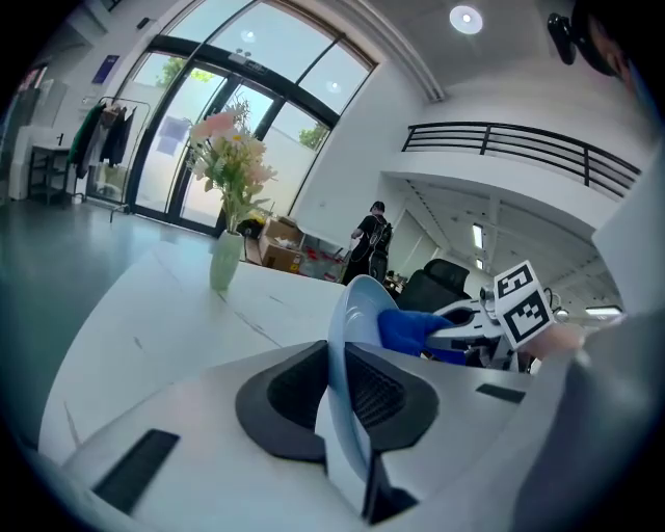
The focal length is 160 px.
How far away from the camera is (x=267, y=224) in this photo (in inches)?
78.64

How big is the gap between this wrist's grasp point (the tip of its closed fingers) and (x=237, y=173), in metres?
0.27

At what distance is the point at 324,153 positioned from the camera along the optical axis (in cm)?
216.7

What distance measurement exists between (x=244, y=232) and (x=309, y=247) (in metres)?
0.96

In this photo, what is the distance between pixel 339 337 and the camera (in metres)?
0.10

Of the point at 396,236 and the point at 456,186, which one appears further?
the point at 396,236

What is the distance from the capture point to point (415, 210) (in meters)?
3.68

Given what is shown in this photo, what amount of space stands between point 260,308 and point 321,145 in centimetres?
290.5

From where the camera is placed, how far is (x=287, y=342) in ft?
0.91

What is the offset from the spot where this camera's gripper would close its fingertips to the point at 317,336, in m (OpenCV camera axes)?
(-0.043, 0.105, 0.221)

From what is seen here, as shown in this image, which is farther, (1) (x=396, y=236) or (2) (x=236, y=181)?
(1) (x=396, y=236)

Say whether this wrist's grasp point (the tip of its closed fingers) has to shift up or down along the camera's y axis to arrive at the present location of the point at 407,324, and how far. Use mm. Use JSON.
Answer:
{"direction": "down", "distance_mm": 37}

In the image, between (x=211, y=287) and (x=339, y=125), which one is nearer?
(x=211, y=287)

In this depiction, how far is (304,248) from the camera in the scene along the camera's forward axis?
7.286ft

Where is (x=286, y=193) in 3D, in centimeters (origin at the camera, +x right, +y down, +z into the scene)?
(-77.5, -119.2, 241.7)

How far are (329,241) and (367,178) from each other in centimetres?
151.2

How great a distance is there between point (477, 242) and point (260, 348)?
425.7 cm

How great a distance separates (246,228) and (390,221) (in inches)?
115.70

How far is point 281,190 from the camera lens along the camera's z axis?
2355mm

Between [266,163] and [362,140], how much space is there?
5.439 feet

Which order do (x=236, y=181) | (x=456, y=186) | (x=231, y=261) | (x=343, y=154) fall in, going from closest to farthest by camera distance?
(x=236, y=181), (x=231, y=261), (x=456, y=186), (x=343, y=154)

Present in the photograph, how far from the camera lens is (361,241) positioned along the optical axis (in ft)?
7.14

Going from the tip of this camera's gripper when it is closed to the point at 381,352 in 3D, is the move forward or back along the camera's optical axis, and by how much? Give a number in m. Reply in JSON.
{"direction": "back", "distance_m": 0.020}

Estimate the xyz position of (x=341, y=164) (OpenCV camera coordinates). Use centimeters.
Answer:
(13.8, -167.4, 234.1)

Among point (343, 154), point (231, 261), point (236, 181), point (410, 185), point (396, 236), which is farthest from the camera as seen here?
point (396, 236)

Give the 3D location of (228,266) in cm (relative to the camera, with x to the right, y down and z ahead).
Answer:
(-21.0, 0.2, 28.1)

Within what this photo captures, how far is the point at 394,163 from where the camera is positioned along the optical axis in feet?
8.24
